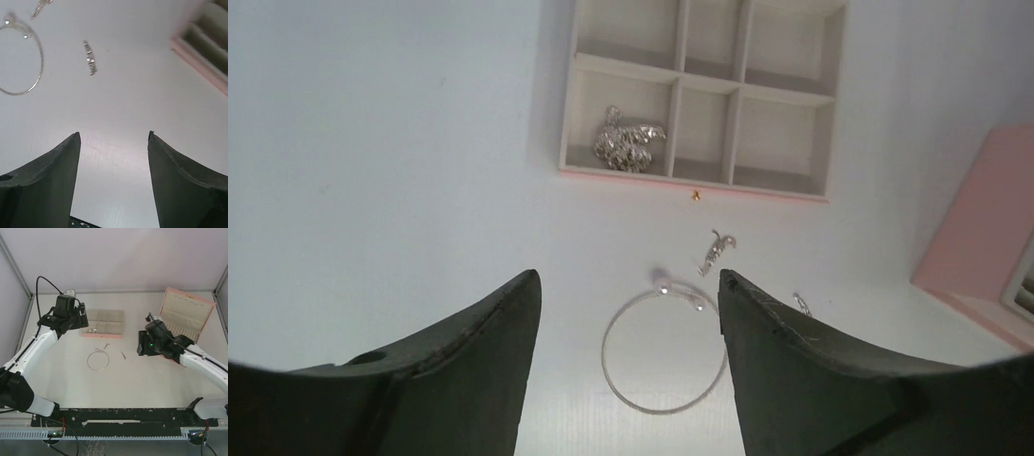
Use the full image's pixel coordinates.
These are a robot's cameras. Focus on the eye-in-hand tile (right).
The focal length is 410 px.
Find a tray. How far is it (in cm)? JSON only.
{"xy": [694, 184], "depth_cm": 31.7}
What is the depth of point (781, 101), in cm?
35.0
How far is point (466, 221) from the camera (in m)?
0.32
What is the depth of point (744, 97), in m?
0.34
